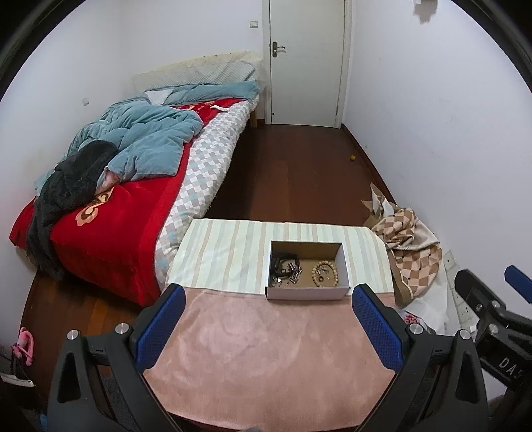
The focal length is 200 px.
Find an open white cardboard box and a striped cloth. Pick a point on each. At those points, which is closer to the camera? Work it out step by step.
Open white cardboard box: at (307, 292), depth ≈ 40.2 cm
Striped cloth: at (226, 252), depth ≈ 53.0 cm
Compare the depths: 40.2 < 53.0
Answer: open white cardboard box
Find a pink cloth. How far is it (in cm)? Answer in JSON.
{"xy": [266, 359], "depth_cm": 35.2}
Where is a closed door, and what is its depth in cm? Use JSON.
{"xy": [306, 63], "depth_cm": 164.6}
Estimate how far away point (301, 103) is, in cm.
202.8
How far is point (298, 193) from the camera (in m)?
1.378
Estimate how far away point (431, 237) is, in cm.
72.2
